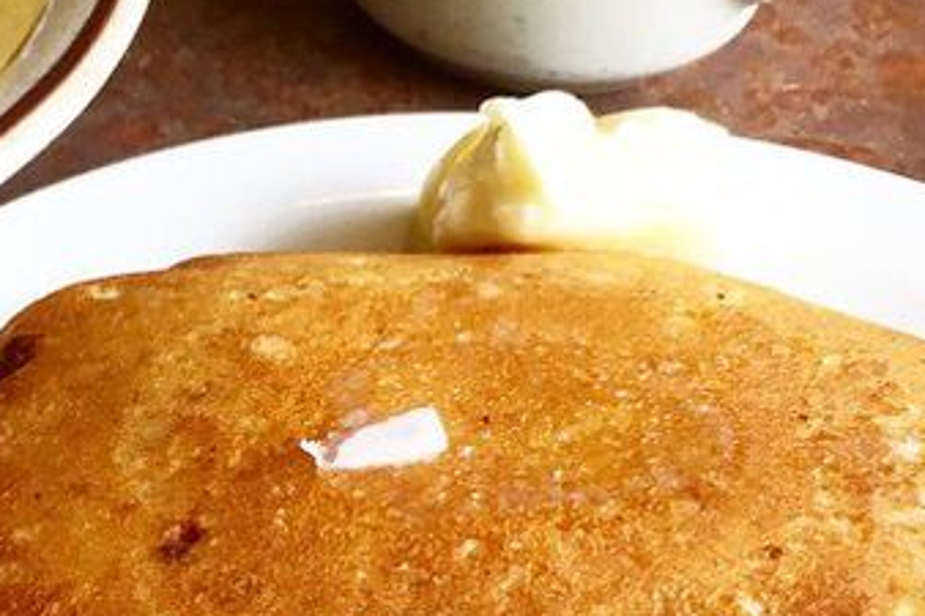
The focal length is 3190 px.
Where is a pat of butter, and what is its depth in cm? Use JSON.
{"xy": [578, 179], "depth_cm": 46.7}
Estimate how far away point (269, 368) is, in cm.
42.9
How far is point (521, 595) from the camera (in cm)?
39.7
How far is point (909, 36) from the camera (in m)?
0.587
